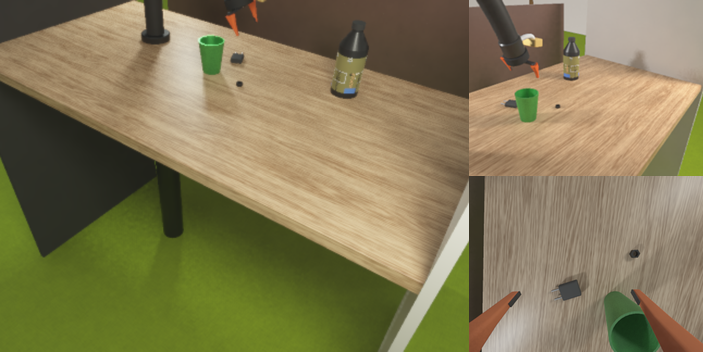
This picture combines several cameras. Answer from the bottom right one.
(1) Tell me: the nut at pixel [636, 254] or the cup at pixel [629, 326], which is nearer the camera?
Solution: The cup
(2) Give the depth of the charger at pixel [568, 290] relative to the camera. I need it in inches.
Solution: 7.3 inches
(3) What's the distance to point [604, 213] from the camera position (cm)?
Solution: 18.2 centimeters
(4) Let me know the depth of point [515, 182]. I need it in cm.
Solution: 17.7 centimeters
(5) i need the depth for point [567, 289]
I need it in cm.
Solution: 18.4 centimeters
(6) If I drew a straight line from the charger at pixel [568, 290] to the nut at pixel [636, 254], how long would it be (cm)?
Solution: 15.6 centimeters
